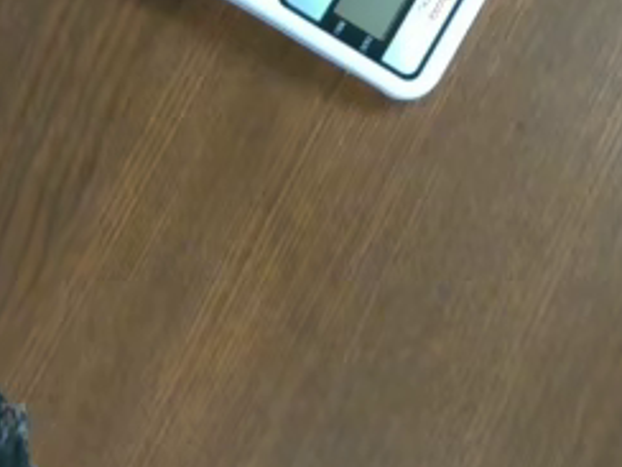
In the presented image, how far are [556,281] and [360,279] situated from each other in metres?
0.072

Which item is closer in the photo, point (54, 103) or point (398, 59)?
point (398, 59)

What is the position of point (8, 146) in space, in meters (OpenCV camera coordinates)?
(-0.105, -0.031, 0.308)

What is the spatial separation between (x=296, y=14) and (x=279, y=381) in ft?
0.421

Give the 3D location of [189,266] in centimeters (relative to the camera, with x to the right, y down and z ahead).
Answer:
(-4.2, 1.1, 30.4)

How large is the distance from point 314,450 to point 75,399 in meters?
0.085

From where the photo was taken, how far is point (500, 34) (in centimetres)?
29.6

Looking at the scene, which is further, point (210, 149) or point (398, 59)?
point (210, 149)

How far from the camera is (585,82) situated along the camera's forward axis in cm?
29.4

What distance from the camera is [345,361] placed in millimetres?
301

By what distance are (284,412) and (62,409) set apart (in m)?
0.077

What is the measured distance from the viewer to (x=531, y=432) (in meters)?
0.297

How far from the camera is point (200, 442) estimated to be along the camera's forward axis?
0.999 feet

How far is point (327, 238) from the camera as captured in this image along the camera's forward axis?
0.987 ft

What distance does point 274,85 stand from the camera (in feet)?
0.990

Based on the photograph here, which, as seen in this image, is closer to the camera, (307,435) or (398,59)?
(398,59)

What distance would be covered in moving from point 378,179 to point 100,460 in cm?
13.7

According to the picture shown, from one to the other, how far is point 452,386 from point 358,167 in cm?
8.6

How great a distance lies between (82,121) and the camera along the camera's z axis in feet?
1.004

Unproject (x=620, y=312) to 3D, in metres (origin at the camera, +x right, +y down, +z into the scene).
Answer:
(0.114, 0.029, 0.295)

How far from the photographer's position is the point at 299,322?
302mm
